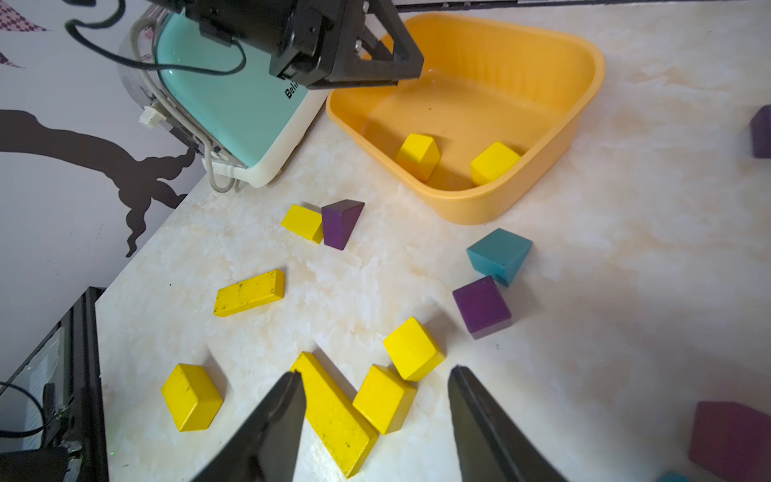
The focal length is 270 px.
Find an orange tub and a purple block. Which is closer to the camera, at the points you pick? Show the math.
Orange tub: pixel (507, 84), depth ≈ 27.6 cm
Purple block: pixel (486, 313), depth ≈ 18.2 cm
Comparison: 18.2 < 27.6
Closer: purple block
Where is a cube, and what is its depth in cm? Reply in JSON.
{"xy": [194, 399], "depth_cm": 25.4}
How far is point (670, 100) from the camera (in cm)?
22.1
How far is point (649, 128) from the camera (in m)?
0.218
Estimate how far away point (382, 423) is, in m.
0.180
